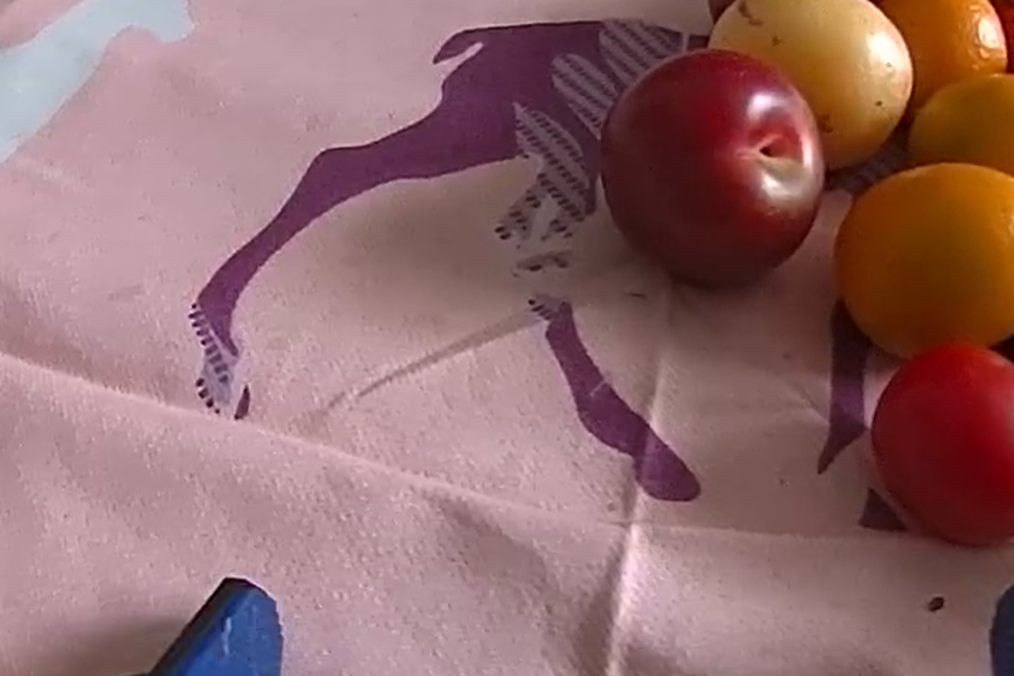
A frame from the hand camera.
Trimming the picture strip by strip from its bottom, does the small red tomato at (965, 427) survive longer than the red fruit at (713, 171)? -> no
If someone looks at this photo as it is, which side, left or right, should they search for the small red tomato at (965, 427)? -> right
Would pushing the red fruit at (713, 171) to the left, as seen from the camera, move it toward the small red tomato at (965, 427)? -> no
Once the picture is rotated 180 degrees, which would have the smaller top-origin y pixel value, the red fruit at (713, 171) or the small red tomato at (965, 427)? -> the small red tomato
